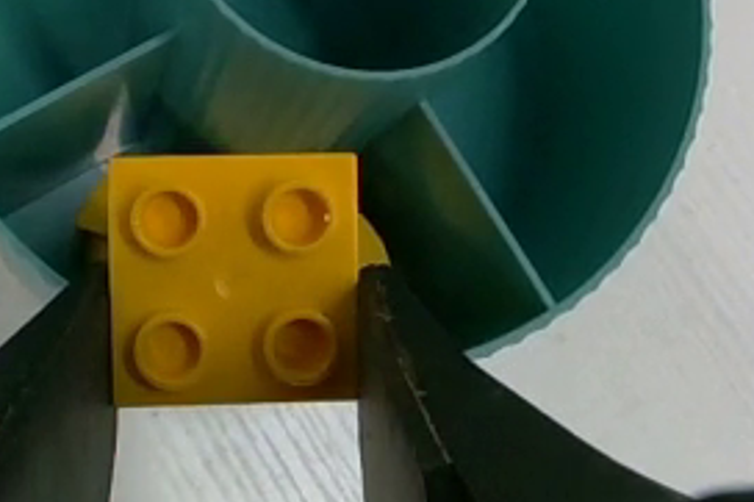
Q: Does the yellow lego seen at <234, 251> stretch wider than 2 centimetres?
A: yes
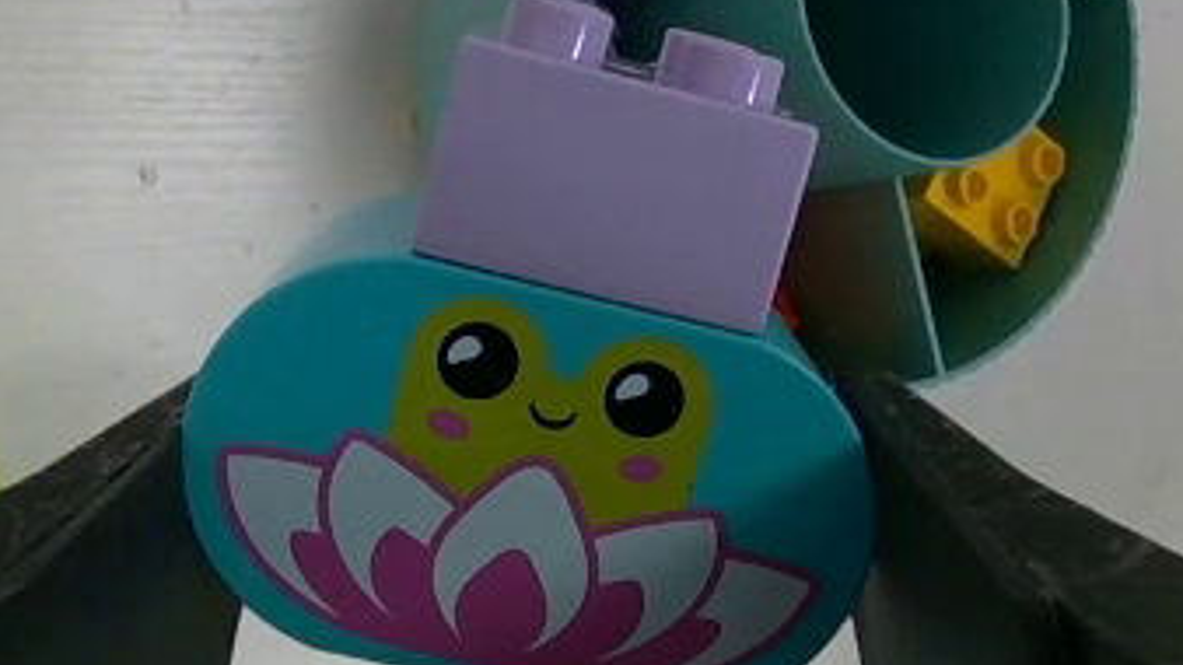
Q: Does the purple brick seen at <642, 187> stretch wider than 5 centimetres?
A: no
